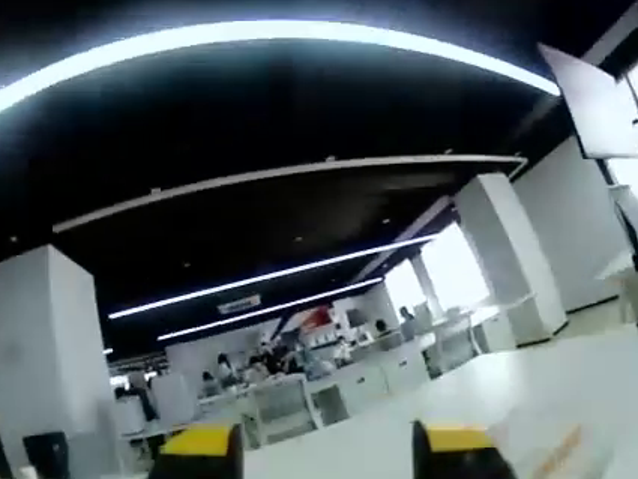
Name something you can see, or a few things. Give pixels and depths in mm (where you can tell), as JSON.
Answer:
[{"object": "white table", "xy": [617, 400]}, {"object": "tan strip", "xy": [557, 452], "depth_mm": 271}]

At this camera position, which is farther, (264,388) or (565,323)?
(565,323)

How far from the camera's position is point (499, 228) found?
165.51 inches

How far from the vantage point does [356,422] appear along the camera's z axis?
907 mm

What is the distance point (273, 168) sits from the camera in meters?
2.893

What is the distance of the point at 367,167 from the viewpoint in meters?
3.634

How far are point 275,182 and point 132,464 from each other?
10.735 ft

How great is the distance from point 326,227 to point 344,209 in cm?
43.2

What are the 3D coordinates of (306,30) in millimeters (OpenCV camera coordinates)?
(-71, -1177, 1497)

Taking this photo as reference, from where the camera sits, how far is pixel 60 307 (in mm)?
2157

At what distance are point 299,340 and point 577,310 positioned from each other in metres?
4.804

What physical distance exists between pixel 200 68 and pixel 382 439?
230.8cm

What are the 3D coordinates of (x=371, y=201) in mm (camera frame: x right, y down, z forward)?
(737, -538, 4429)

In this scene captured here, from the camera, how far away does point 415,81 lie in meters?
2.645

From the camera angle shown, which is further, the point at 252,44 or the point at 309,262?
the point at 309,262

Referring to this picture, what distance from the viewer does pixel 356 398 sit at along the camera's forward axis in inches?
89.61

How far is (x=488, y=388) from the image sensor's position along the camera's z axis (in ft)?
2.368

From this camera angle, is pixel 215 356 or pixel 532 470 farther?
pixel 215 356
